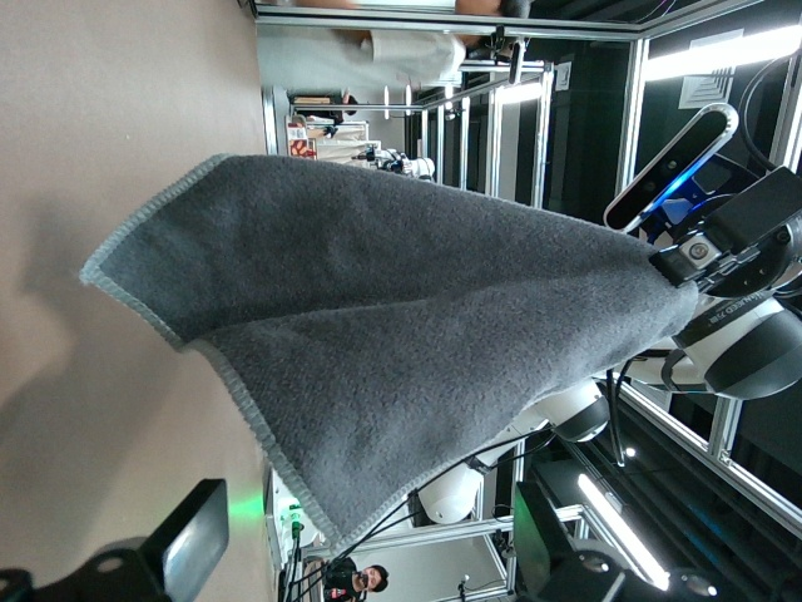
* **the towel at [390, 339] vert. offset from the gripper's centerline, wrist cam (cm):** up by 5.0
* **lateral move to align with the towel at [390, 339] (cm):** right by 0.5
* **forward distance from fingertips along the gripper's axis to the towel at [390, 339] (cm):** 1.4
